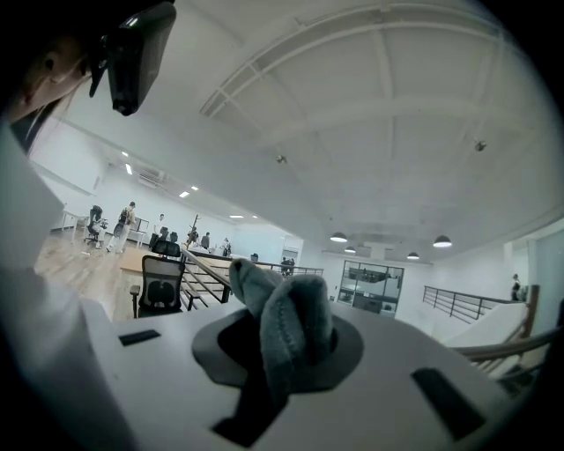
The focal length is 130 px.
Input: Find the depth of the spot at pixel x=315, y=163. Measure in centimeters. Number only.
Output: 305.0
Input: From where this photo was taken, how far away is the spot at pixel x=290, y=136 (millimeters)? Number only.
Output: 2283
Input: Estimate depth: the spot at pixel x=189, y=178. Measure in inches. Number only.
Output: 77.1
